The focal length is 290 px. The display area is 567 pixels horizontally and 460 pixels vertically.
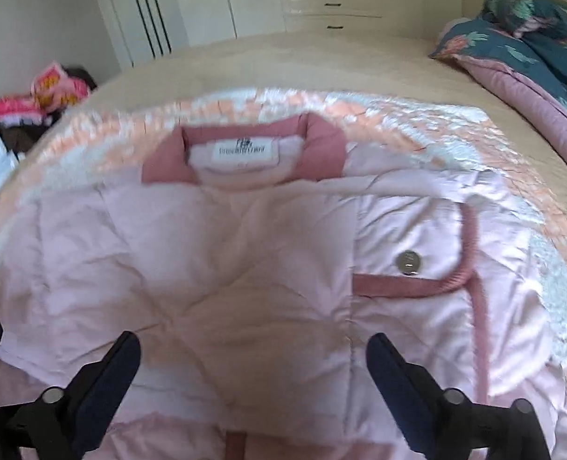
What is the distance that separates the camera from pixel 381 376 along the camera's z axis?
0.297 feet

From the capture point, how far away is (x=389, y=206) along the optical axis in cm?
17.2

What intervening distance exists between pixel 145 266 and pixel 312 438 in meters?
0.135

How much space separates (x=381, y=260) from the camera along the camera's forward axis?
155 millimetres

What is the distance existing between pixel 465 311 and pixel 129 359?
151 millimetres

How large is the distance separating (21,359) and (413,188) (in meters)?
0.318

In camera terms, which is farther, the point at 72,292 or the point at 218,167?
the point at 218,167

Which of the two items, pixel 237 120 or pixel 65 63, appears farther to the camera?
pixel 65 63

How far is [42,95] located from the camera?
1.246 m

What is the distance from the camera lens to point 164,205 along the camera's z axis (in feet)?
0.627

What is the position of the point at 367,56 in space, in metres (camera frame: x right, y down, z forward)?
(0.282, -0.561, 0.772)

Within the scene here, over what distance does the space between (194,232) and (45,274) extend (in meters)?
0.125

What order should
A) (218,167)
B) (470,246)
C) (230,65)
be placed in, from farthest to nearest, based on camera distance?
(230,65) > (218,167) > (470,246)

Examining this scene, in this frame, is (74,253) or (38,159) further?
(38,159)

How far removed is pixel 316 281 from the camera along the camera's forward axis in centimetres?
15.7

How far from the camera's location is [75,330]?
129 mm

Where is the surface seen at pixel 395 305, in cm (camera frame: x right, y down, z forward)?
(5.8, 3.8, 13.7)

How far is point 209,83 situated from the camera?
0.631 m

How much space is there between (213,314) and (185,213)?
7.5cm

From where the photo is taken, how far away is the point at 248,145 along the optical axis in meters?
0.329

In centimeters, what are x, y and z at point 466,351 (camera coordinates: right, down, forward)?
(8.8, 5.4, 10.6)

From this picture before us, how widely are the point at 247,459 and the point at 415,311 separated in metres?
0.122

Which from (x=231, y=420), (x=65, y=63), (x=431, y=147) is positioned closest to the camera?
(x=231, y=420)
